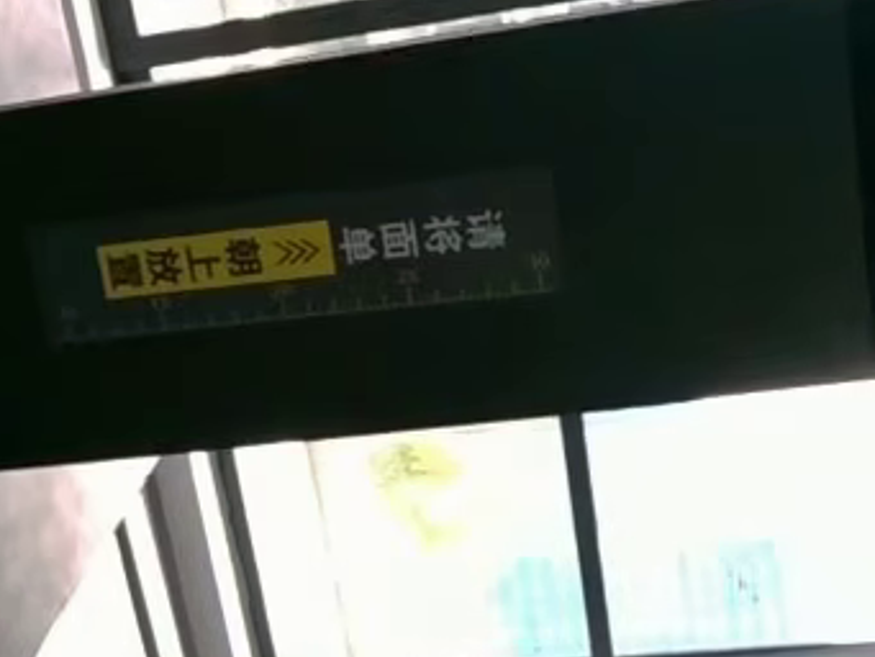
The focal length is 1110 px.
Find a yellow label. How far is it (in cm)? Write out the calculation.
Location: (257, 255)
Opposite edges: (100, 274), (332, 247)
Apparent span = sqrt((332 - 100)**2 + (274 - 247)**2) = 234 px
Actual span ~ 8.3 cm
Depth = focal length * actual span / apparent span = 1110 * 8.3 / 234 = 39.4 cm
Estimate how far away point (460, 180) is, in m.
0.366
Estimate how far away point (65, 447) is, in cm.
40.3
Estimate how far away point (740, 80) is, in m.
0.345
